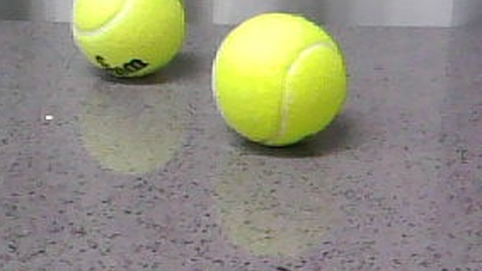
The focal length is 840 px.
teleop here, will the ball located at <280, 79> fit between the pads at 4.8 cm open?
[A] No [B] Yes
[A]

